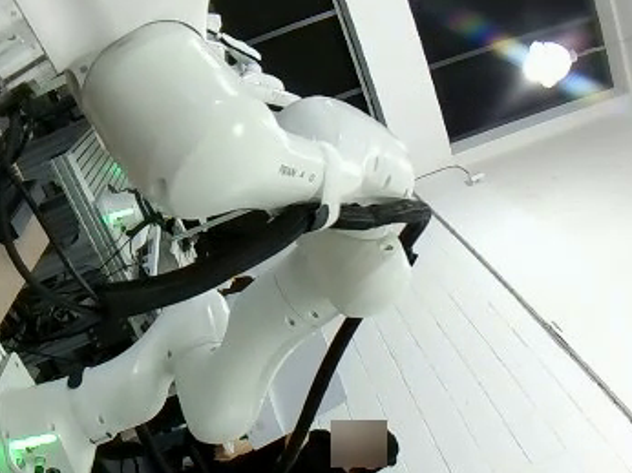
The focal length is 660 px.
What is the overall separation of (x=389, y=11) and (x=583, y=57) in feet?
5.345

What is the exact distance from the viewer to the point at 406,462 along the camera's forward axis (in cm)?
269.3

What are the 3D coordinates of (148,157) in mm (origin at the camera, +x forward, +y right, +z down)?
(363, -94, -46)

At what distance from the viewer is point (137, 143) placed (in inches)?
14.32

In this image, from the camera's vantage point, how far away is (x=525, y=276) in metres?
3.490

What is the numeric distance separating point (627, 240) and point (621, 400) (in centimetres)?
121.3

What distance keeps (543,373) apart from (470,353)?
42.3 centimetres

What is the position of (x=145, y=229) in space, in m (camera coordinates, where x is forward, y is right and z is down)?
(2.166, -0.572, -0.030)

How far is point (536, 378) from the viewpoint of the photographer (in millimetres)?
2818

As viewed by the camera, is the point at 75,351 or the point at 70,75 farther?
the point at 75,351

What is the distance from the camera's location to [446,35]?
485.5cm

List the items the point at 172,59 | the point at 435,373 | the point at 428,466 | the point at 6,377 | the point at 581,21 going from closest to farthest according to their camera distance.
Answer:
the point at 172,59, the point at 6,377, the point at 428,466, the point at 435,373, the point at 581,21

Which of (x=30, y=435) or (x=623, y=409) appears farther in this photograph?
(x=623, y=409)

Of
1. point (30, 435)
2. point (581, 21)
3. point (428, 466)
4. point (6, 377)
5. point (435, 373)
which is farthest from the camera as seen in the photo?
point (581, 21)

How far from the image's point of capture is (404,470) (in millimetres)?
2673

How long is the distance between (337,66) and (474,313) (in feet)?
7.761

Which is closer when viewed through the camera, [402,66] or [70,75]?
[70,75]

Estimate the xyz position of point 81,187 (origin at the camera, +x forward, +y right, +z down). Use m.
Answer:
(1.845, -0.683, -0.154)

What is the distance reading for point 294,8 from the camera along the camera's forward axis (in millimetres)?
4784

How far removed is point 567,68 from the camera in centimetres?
488.9

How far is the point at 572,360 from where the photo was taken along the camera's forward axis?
280.5 cm

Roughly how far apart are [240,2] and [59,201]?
328.7 cm

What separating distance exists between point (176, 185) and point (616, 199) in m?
3.932
